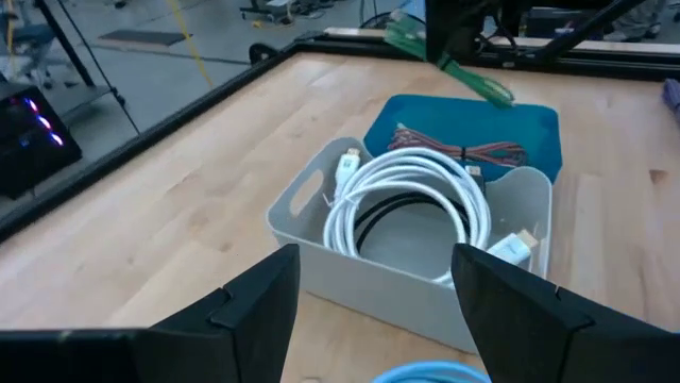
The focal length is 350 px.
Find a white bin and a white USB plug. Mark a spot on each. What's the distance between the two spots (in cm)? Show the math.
White bin: pixel (378, 283), depth ≈ 24.0 cm
White USB plug: pixel (351, 161), depth ≈ 33.1 cm
Difference across the image ≈ 9.6 cm
Depth difference = 33.1 - 24.0 = 9.1 cm
Straight-line distance = √(difference across the image² + depth difference²) = √(9.6² + 9.1²) = 13.2 cm
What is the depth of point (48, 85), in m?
3.187
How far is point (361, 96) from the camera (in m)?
0.597
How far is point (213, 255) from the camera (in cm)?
35.0
